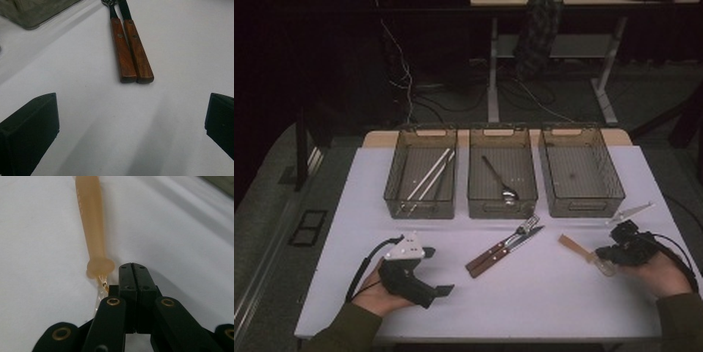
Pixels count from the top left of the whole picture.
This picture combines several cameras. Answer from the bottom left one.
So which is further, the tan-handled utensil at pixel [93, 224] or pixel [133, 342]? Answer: tan-handled utensil at pixel [93, 224]
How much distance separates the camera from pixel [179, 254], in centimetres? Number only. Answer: 11
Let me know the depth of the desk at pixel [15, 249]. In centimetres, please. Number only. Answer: 12
